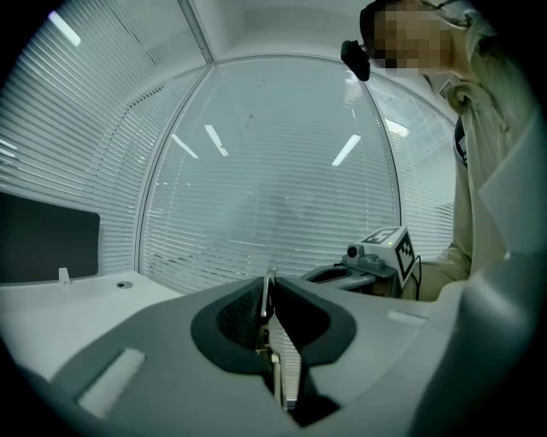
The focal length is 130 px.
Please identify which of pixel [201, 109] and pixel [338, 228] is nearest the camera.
pixel [338, 228]
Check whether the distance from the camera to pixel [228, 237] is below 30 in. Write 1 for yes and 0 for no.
1
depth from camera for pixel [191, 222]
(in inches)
about 18.8 in
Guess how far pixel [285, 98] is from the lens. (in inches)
about 21.7 in
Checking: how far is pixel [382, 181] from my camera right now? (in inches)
about 18.0 in
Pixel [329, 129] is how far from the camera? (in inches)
about 19.9 in
